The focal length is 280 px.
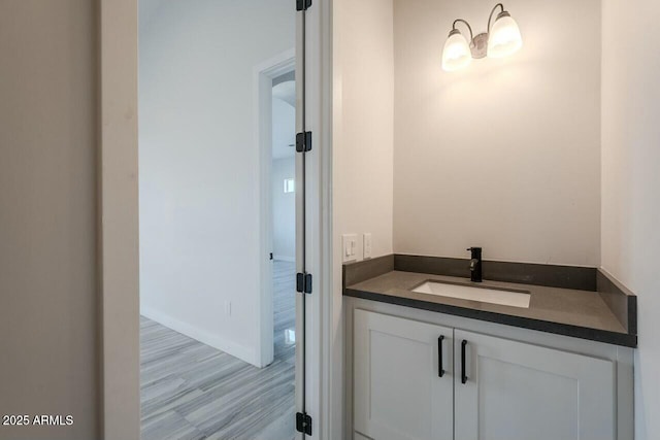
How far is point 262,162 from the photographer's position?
215cm

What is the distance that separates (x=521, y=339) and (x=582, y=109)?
3.63 feet

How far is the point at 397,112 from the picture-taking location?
182 cm

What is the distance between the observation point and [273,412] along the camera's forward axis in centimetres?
171

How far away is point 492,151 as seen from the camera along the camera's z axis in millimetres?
1528

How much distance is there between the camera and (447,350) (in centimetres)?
108

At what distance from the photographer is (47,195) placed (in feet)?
1.50

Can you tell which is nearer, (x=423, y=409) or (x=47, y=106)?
(x=47, y=106)

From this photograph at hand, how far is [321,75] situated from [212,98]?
1684mm

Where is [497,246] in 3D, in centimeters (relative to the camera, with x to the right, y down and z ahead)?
(90, 14, 152)

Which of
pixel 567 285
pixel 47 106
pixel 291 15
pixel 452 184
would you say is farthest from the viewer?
pixel 291 15

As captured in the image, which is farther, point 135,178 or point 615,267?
point 615,267

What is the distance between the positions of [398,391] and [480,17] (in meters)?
1.95

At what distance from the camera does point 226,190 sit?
2.41 metres

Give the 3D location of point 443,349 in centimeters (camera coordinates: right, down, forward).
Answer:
(43, 50, 108)

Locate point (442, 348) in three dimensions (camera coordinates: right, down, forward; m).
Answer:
(0.43, 0.49, 1.09)

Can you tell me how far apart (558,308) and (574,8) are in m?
1.38

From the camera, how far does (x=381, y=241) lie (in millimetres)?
1695

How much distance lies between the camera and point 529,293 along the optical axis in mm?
1297

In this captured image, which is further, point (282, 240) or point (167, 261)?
point (282, 240)

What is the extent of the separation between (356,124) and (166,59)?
2.66 metres

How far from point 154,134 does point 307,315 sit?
2991mm

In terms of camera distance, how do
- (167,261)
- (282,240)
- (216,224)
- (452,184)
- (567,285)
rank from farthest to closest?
(282,240) > (167,261) > (216,224) > (452,184) > (567,285)
